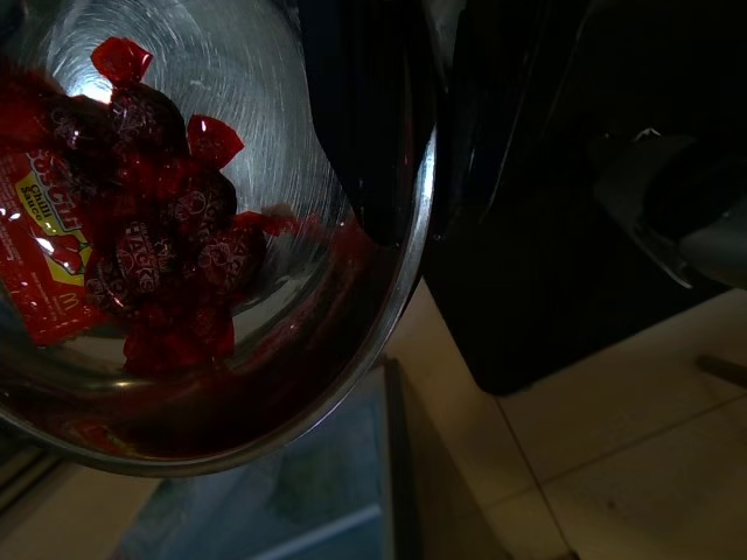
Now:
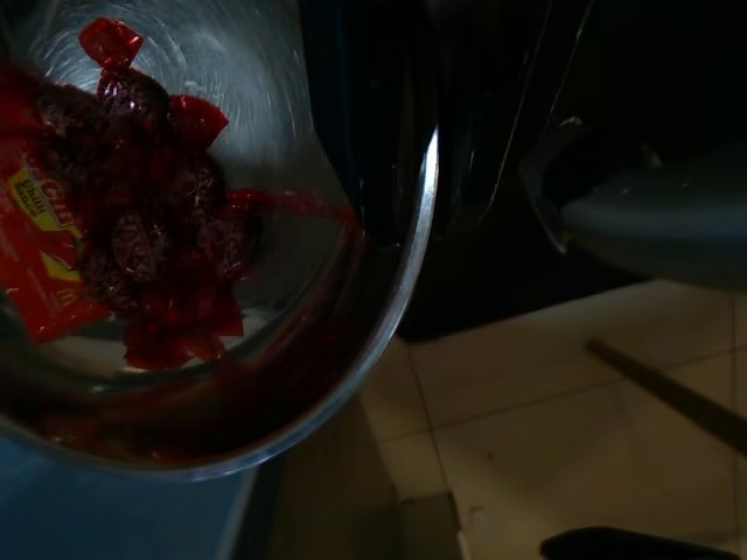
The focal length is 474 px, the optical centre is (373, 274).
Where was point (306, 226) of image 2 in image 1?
moved
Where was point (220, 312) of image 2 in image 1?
moved
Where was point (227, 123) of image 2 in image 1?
moved
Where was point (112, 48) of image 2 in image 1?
moved
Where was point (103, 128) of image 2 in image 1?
moved
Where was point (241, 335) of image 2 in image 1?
moved
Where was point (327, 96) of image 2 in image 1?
on the gripper
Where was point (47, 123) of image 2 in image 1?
moved
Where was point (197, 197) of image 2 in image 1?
moved
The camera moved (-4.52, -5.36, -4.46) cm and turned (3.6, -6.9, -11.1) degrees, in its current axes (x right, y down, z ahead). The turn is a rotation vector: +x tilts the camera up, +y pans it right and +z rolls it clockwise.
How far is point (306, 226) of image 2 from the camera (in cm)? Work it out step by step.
Same point in image 1: it moved, so can't triangulate
Estimated depth ≈ 13.0 cm
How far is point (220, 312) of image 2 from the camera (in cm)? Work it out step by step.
Same point in image 1: it moved, so can't triangulate
Estimated depth ≈ 14.0 cm
